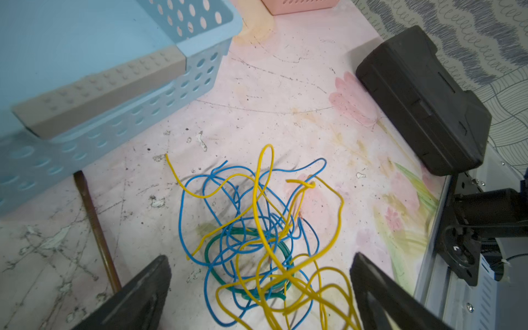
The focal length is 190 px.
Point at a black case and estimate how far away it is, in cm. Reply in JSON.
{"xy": [440, 118], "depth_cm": 28.0}
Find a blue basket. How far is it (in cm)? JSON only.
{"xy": [65, 39], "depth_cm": 16.9}
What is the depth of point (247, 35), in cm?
26.6
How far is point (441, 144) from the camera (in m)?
0.291
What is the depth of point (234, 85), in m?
0.229
